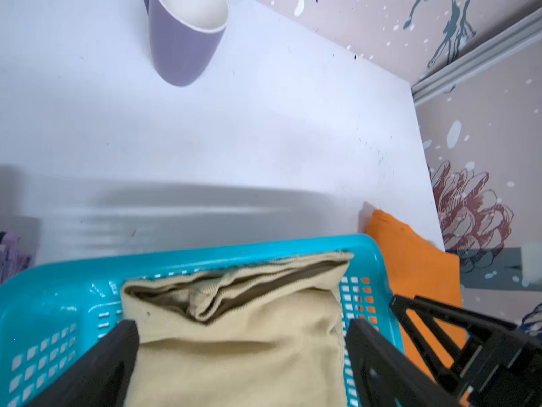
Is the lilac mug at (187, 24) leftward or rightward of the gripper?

left

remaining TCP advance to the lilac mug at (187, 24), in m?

0.212 m

